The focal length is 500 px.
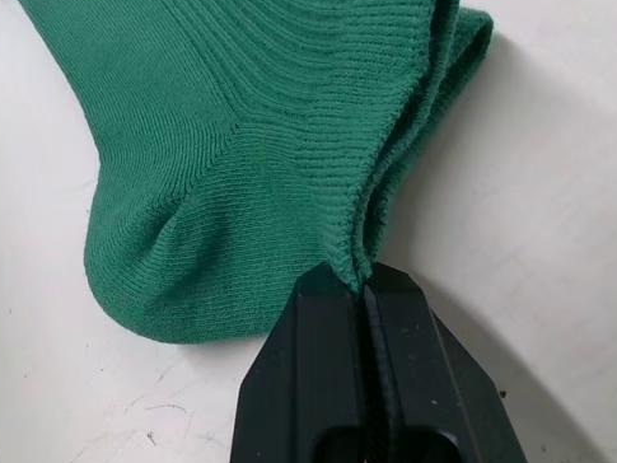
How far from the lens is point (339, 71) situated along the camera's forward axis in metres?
0.091

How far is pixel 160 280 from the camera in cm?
10.5

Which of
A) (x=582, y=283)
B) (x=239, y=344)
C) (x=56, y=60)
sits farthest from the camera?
(x=56, y=60)

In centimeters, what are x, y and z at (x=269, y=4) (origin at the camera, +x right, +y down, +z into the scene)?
(-0.9, -5.1, 11.1)

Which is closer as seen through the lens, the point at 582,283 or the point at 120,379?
the point at 582,283

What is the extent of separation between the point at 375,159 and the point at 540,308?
0.039 meters

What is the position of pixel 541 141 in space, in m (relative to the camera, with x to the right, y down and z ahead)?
(0.043, -0.017, 0.091)

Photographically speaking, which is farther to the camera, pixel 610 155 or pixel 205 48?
pixel 205 48

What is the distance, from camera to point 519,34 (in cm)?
9.6

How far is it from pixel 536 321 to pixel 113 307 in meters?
0.087

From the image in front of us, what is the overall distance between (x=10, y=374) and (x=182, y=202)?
0.308 feet

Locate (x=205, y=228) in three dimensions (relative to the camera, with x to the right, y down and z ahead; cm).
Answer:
(-2.2, -0.1, 10.8)

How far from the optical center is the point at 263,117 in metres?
0.106

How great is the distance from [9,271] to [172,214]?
0.306 ft

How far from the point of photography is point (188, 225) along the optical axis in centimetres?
10.8

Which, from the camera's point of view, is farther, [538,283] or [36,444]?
[36,444]

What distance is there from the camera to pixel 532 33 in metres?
0.096

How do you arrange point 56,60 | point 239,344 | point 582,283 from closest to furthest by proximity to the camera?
point 582,283, point 239,344, point 56,60

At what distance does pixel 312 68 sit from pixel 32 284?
120 millimetres

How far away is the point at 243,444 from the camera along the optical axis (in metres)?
0.061

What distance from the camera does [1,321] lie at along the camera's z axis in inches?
6.44

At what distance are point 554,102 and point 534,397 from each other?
0.174ft

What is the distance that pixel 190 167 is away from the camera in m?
0.114
